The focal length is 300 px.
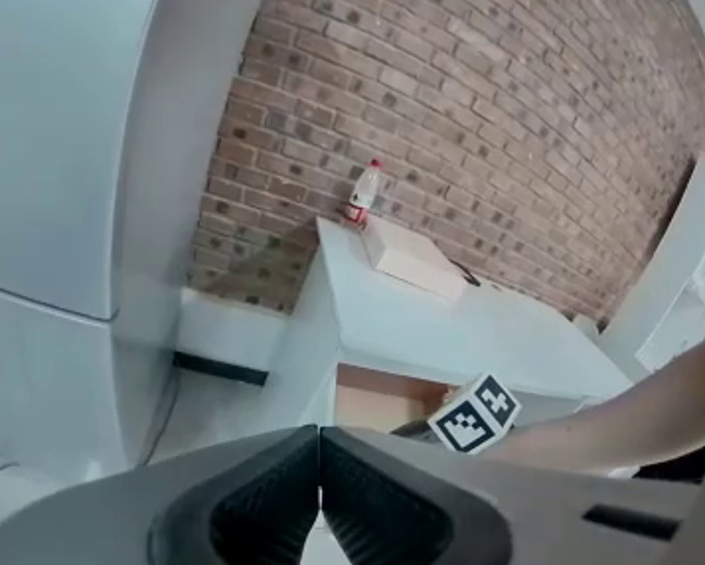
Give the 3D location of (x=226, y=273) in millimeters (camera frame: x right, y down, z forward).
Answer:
(-429, -31, 951)

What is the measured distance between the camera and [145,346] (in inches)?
21.01

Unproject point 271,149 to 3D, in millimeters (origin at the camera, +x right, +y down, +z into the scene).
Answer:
(-227, -389, 793)

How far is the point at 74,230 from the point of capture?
240 millimetres

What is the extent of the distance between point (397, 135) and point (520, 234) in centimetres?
63.8

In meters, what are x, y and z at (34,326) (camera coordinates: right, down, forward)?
(-0.439, 0.064, 0.275)

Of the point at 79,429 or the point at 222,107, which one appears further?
the point at 222,107

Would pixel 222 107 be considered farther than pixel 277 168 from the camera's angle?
No

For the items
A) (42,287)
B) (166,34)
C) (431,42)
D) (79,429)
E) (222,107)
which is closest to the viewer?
(166,34)

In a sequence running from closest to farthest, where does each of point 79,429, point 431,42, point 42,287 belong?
point 42,287 → point 79,429 → point 431,42

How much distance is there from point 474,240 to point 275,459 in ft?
3.733

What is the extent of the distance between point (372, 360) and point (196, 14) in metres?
0.566

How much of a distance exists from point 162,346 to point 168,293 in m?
0.184

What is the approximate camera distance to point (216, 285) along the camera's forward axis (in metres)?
0.965

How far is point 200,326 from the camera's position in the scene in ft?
3.198

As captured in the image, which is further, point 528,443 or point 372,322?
point 372,322

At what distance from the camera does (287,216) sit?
90.2 cm

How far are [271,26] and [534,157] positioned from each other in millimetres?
953

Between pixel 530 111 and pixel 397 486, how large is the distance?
119.3cm

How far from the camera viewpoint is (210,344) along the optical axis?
101.5 cm

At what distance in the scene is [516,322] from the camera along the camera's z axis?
35.01 inches

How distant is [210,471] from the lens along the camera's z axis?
6.3cm

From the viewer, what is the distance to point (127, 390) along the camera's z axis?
43.9cm
